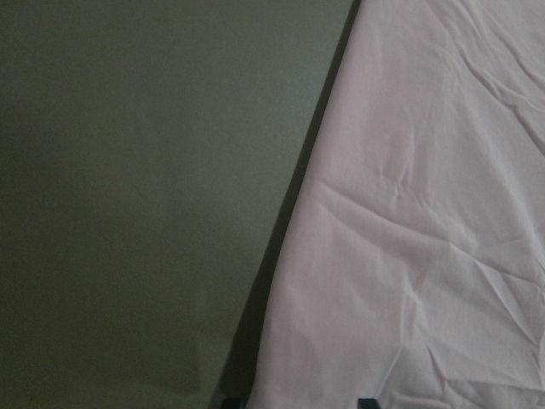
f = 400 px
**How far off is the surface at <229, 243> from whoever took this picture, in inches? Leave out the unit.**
7.1

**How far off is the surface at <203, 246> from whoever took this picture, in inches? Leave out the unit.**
6.9

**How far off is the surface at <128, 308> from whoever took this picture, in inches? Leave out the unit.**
6.3

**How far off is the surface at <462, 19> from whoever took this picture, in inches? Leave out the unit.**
10.2

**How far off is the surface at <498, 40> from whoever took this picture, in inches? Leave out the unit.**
10.8

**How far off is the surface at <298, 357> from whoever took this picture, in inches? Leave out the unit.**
7.3

